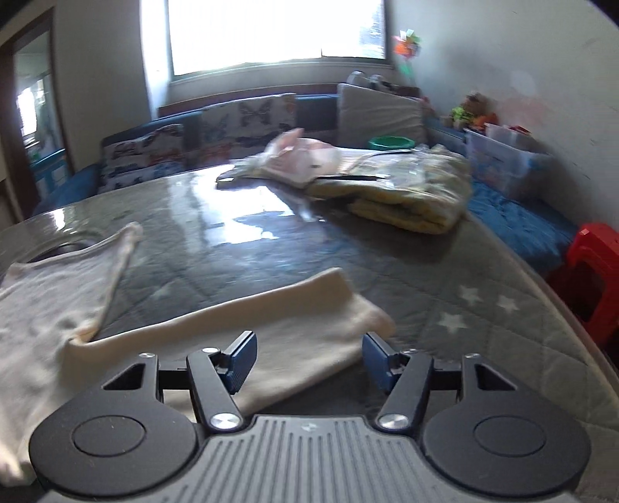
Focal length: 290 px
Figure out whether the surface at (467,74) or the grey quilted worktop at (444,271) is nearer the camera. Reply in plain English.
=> Depth-wise, of the grey quilted worktop at (444,271) and the surface at (467,74), the nearer is the grey quilted worktop at (444,271).
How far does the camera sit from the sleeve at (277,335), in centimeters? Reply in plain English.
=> From the viewpoint of this photo, the sleeve at (277,335) is 18.7 cm away.
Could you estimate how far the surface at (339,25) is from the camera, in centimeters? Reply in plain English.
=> The distance from the camera to the surface at (339,25) is 202.0 cm.
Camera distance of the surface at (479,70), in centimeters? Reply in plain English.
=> From the lens, the surface at (479,70) is about 124.6 cm away.
